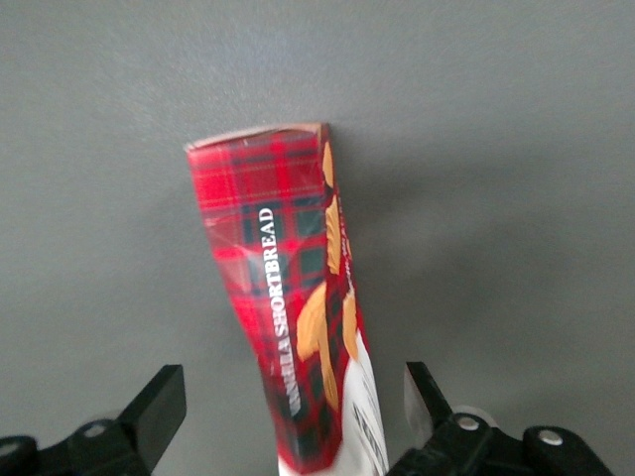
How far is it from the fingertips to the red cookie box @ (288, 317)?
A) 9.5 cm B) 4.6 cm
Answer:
B)
